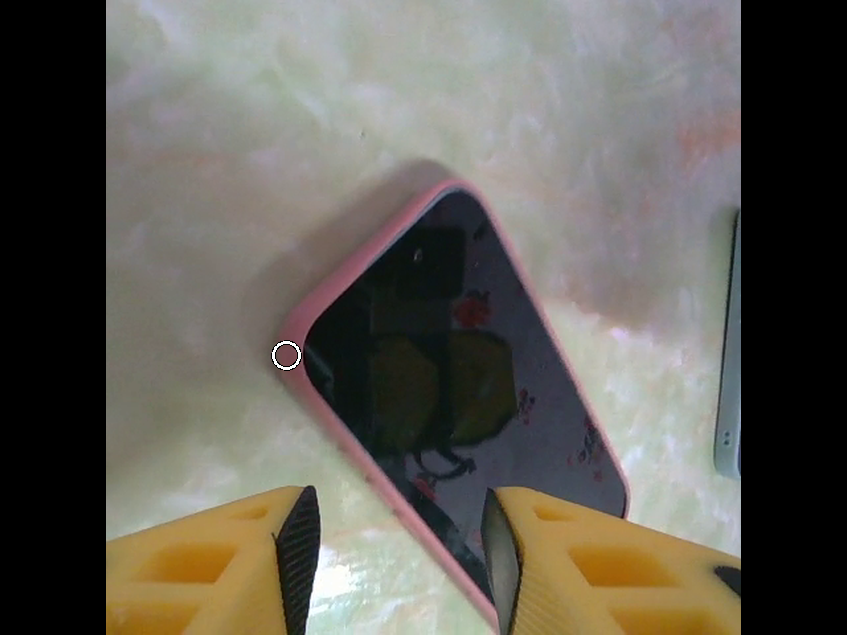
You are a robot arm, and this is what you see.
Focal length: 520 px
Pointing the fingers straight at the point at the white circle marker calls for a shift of 3 cm left and 1 cm up.
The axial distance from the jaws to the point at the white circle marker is 3 cm.
